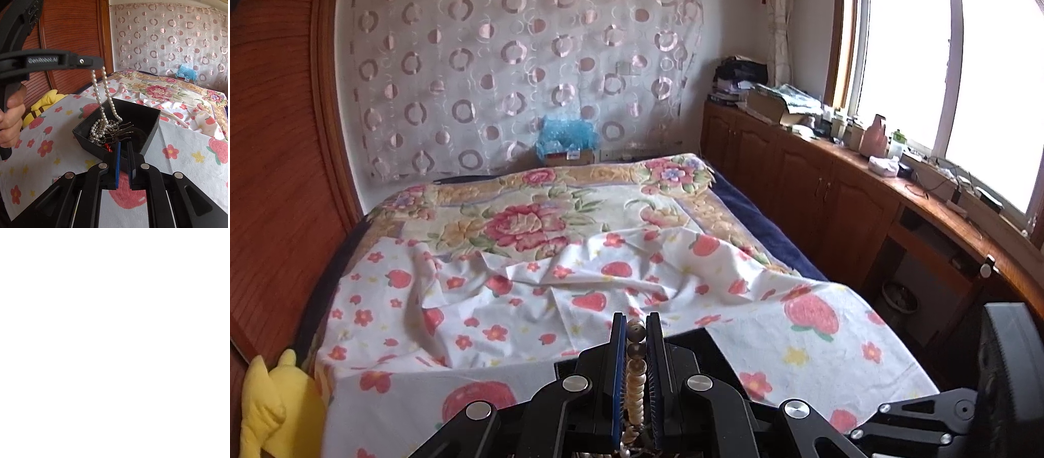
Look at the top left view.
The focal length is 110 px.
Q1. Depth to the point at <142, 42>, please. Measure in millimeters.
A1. About 1627 mm.

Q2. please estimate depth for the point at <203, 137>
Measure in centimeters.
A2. Somewhere near 19.1 cm.

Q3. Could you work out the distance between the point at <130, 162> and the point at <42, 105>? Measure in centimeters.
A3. I get 68.4 cm.

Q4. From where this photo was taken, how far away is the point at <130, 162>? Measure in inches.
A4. Roughly 3.2 in.

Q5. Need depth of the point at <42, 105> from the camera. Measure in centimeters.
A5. It's 57.2 cm away.

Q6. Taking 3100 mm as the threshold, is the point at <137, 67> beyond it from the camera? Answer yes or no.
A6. no

